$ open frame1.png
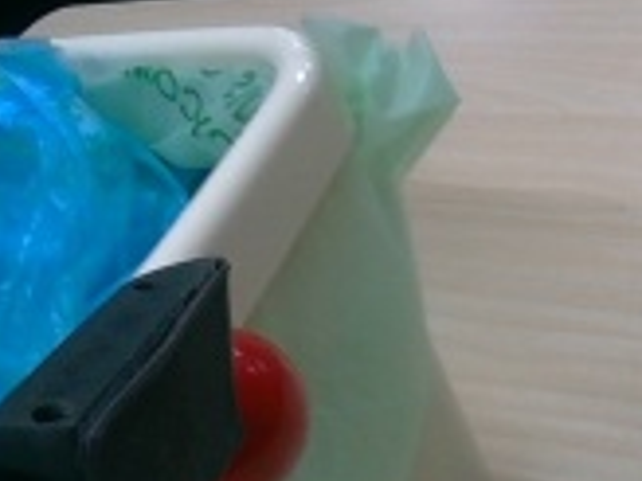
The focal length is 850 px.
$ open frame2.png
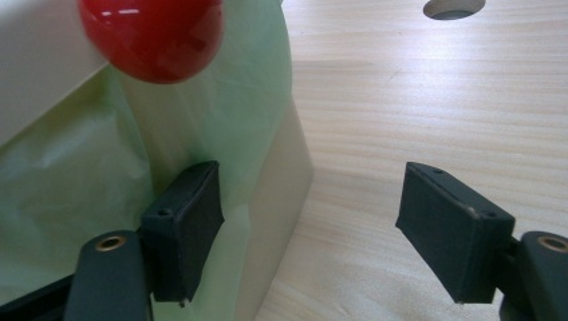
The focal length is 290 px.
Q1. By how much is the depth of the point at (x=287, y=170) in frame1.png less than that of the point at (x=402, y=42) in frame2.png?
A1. 10.3 centimetres

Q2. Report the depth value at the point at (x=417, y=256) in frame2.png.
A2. 14.5 centimetres

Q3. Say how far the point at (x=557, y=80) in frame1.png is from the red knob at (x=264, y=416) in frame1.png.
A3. 30.6 centimetres

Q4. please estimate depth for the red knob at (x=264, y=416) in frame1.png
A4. 10.1 centimetres

